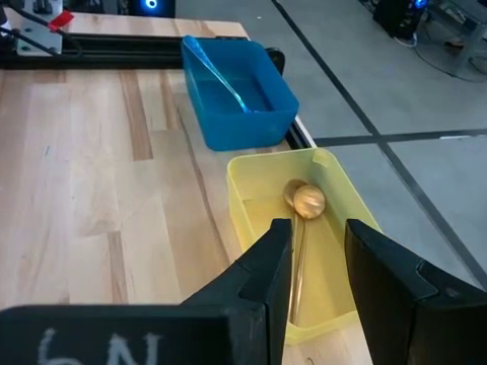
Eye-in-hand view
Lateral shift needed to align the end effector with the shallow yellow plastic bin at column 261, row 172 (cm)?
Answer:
4.8 cm to the left.
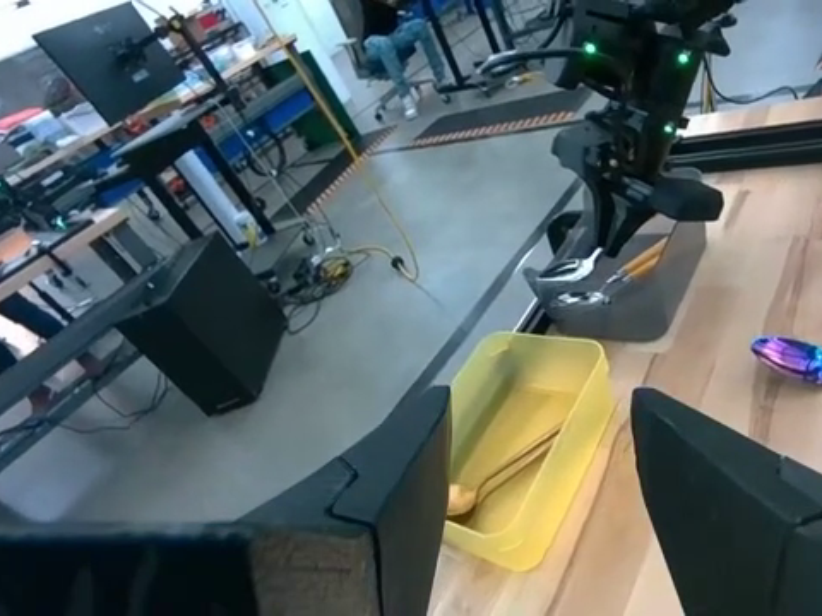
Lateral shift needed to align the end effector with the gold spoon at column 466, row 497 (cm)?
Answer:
3.3 cm to the left.
